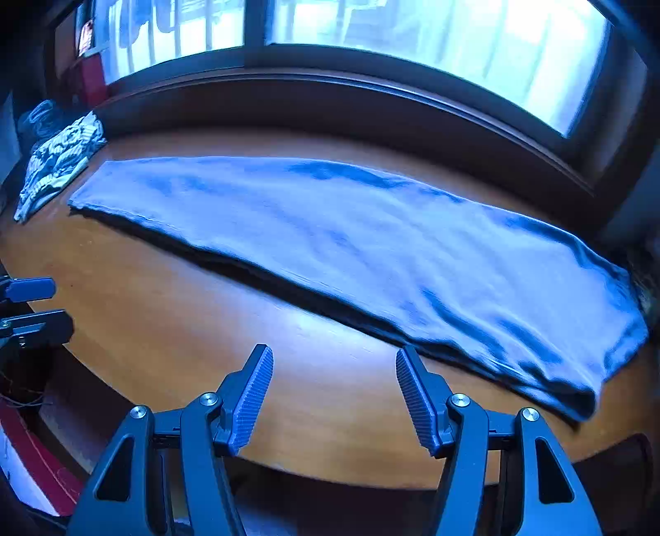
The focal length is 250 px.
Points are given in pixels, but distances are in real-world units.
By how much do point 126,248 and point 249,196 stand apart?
130 mm

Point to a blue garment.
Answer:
[355,256]

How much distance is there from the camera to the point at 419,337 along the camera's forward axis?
0.153 meters

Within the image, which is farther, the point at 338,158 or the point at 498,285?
the point at 338,158

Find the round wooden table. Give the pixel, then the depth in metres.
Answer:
[173,330], 0.147 metres

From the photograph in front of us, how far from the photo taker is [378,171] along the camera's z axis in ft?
0.807

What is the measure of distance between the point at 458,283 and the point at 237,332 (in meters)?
0.164

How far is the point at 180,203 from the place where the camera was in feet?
0.662

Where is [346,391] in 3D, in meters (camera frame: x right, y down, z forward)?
(0.009, 0.065, 0.139)

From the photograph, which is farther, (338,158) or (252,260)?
(338,158)

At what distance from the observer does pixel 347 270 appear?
177 millimetres

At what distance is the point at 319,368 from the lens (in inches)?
5.74

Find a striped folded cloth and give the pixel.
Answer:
[58,161]

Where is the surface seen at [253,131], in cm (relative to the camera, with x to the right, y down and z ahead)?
(-11.5, -21.8, 31.4)

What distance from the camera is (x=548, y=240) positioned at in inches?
9.26

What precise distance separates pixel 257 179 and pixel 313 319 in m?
0.154

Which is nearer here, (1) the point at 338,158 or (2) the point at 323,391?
(2) the point at 323,391

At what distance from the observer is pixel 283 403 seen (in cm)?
13.2

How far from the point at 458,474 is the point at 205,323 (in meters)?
0.161

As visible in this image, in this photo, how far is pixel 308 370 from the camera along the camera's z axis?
0.145 m
